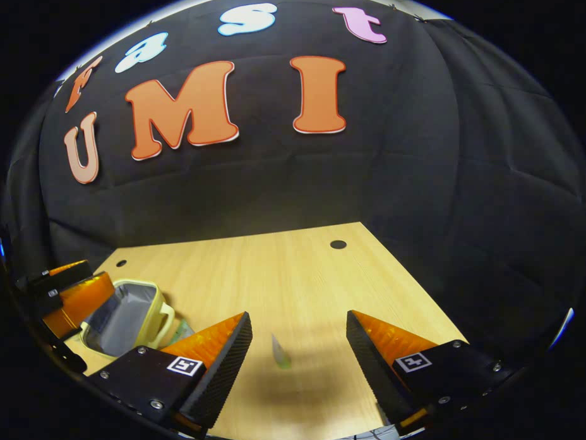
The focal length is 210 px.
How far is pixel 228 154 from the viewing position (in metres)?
0.541

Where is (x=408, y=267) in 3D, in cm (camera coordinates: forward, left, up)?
(72.2, -47.6, -21.6)

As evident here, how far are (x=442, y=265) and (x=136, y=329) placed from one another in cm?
98.2

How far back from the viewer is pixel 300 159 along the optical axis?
581mm

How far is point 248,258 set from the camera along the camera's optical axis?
57.8 centimetres

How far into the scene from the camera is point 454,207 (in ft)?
1.703

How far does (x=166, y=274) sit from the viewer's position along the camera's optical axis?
1.710ft

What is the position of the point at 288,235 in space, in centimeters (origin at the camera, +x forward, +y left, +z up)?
(68.5, 1.4, -5.9)

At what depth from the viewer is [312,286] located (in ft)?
1.483

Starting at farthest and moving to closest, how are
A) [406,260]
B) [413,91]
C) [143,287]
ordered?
1. [406,260]
2. [413,91]
3. [143,287]

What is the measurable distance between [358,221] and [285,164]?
364 mm

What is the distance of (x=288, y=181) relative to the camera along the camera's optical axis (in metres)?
0.615

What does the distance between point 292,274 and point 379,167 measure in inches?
18.87

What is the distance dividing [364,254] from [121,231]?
2.987 ft

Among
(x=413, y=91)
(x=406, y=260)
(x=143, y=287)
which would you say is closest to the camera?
(x=143, y=287)

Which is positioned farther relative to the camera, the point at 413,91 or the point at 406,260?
the point at 406,260

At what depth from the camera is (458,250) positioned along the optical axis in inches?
20.99

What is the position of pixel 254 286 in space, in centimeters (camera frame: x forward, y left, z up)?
(47.0, 9.6, -18.4)

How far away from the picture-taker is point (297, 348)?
29.7 cm

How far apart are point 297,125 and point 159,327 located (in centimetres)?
67.5

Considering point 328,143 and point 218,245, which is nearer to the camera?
point 328,143

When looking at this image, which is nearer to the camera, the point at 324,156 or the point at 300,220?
the point at 324,156

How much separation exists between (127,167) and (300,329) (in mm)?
736
